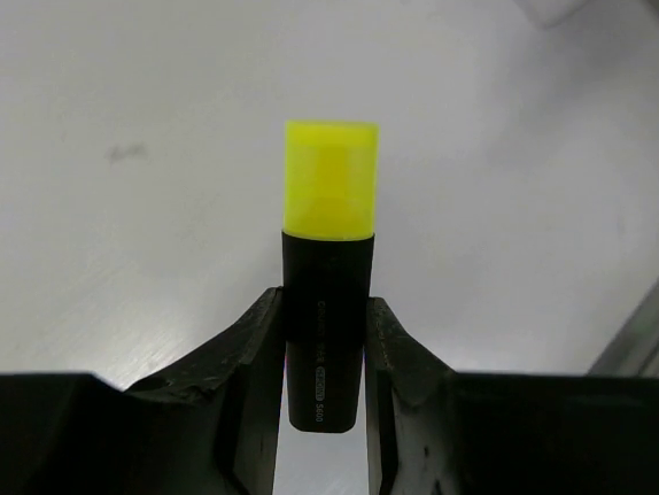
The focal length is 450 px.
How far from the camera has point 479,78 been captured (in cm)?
41.5

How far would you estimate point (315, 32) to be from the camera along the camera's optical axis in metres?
0.381

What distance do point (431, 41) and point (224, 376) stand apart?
0.406 m

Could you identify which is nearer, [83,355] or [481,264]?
[83,355]

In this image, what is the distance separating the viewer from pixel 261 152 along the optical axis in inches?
13.82

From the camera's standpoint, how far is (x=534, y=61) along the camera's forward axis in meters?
0.436

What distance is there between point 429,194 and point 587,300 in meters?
0.179

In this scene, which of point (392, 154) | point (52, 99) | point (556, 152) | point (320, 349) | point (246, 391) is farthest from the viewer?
point (556, 152)

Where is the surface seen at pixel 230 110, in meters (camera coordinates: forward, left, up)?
(0.350, 0.076, 0.105)

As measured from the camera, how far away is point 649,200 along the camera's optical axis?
44.3 centimetres

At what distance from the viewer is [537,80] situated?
0.433 metres

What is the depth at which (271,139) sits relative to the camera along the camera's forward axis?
0.355m

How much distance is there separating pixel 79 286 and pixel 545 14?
1.587 ft

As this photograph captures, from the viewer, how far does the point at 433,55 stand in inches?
16.01

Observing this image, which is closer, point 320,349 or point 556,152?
point 320,349

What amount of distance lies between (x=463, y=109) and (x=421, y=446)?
1.309 ft

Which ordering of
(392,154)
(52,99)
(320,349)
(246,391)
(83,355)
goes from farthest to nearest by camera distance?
1. (392,154)
2. (52,99)
3. (83,355)
4. (320,349)
5. (246,391)

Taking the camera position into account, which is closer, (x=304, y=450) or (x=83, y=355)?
(x=83, y=355)

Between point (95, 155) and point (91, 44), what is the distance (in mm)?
85

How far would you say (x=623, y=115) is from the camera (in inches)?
17.89

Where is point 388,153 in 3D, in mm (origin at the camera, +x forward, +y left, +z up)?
(378, -50, 79)

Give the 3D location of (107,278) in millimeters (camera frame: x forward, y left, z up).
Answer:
(309, 150, -21)

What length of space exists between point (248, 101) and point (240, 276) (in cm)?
13.7
